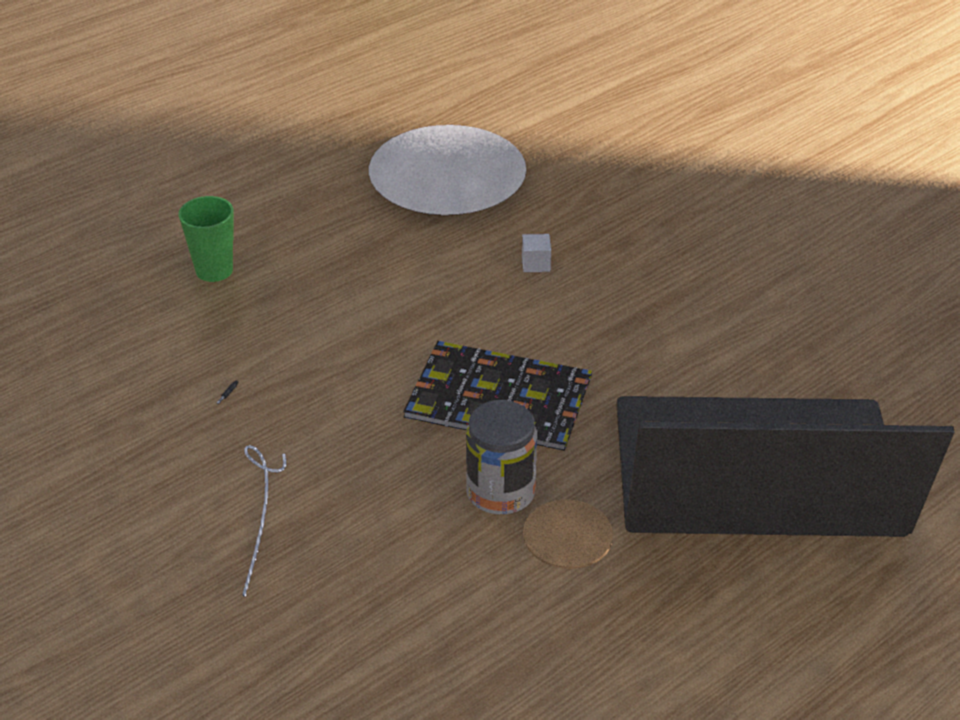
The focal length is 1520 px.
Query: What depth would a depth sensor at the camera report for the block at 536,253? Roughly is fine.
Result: 2.0 m, roughly.
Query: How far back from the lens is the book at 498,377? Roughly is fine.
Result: 1.9 m from the camera.
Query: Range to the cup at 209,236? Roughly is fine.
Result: It's about 2.0 m away.
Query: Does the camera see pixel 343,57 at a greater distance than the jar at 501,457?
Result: Yes.
